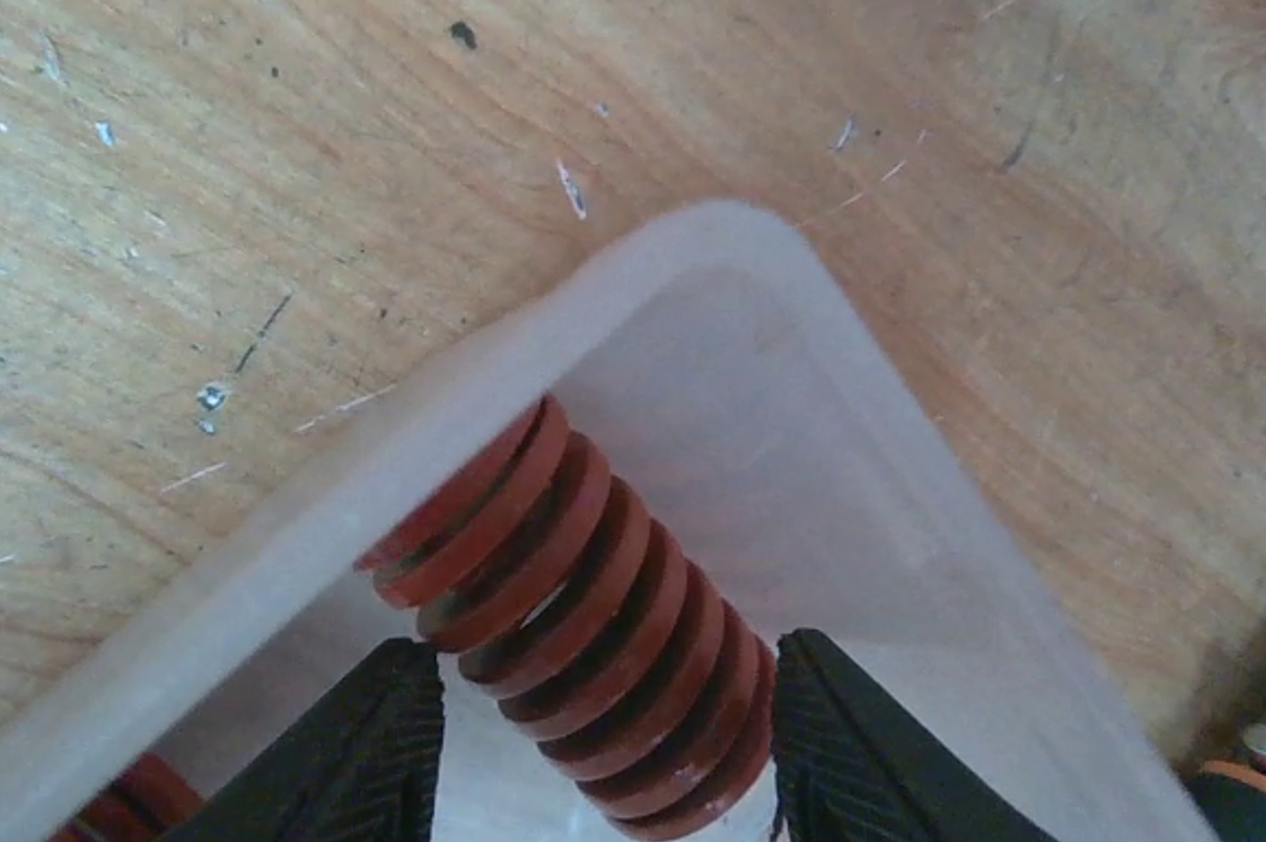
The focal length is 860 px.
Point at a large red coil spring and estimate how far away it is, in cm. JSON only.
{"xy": [538, 571], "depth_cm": 9.3}
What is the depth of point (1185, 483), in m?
0.17
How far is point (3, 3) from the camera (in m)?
0.09
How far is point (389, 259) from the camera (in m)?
0.11
